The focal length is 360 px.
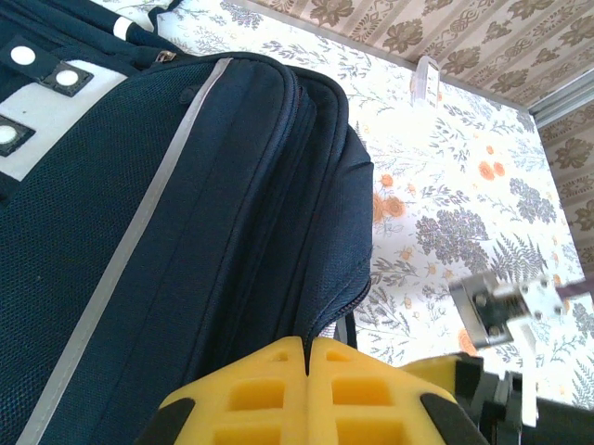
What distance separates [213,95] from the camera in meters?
0.17

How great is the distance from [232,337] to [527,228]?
2.139 ft

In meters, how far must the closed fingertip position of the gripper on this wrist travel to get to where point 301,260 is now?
0.03

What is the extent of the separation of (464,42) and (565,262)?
43.2 cm

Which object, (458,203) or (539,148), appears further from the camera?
(539,148)

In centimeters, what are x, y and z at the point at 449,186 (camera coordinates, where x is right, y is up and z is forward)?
(23.3, 5.7, 56.2)

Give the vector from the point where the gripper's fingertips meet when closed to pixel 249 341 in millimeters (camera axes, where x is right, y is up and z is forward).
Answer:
(-18, -4, 24)

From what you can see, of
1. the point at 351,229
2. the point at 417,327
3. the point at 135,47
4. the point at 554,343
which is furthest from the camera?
the point at 554,343

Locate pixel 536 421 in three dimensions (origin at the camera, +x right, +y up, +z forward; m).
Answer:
(0.126, -0.105, 0.190)

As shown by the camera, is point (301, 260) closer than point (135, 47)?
Yes

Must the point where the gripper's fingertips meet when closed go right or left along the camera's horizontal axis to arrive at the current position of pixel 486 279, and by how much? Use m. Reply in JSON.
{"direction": "right", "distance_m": 0.103}

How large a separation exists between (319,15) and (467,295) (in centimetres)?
50.6

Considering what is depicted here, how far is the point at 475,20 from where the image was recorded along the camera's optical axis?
58.1 cm

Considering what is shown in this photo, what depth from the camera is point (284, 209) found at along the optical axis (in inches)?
5.21

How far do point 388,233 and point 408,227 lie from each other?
39mm

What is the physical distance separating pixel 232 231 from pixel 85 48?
275 mm

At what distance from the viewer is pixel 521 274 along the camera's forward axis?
573mm

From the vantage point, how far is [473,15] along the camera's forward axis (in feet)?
1.87

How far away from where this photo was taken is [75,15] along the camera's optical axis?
311 mm

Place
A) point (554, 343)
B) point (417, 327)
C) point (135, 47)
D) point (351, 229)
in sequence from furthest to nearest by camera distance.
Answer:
point (554, 343) → point (417, 327) → point (135, 47) → point (351, 229)

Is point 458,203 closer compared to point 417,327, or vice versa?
point 417,327

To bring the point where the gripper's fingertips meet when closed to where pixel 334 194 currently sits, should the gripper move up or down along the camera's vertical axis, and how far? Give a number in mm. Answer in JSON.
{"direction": "up", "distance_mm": 44}

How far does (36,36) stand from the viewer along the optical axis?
298mm

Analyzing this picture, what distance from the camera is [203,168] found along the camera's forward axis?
0.15m

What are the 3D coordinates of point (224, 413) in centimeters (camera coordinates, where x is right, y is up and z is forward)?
(-1.3, -3.3, 6.1)

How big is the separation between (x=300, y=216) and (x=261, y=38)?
0.44m

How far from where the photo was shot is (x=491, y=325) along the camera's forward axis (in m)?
0.20
